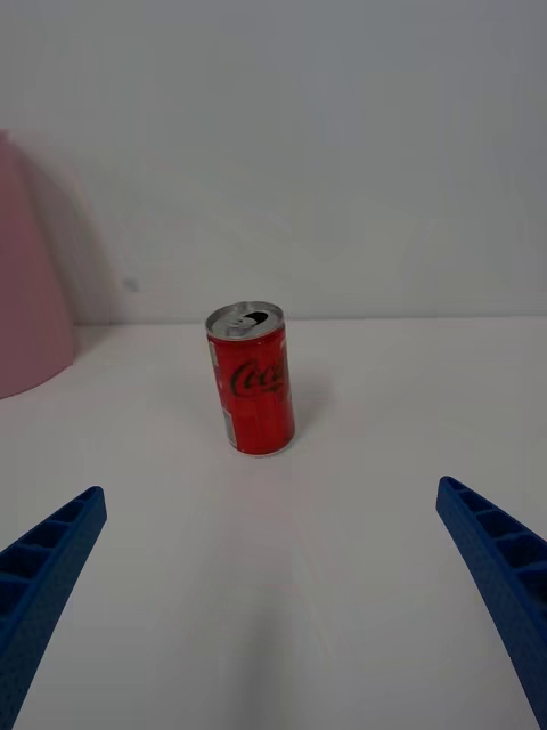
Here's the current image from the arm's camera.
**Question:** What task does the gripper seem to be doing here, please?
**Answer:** Approaching a can, perhaps to grasp it

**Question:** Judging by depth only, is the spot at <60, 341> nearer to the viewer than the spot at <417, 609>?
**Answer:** No.

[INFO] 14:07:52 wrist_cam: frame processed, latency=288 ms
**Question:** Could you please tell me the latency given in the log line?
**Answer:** 288 ms

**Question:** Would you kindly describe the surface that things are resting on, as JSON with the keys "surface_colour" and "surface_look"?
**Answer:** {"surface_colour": "white", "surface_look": "flat and smooth"}

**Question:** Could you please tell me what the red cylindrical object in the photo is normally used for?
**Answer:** Holding a soft drink

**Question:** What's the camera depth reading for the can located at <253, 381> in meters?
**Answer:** Roughly 0.295 metres.

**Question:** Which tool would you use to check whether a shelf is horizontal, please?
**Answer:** A spirit level

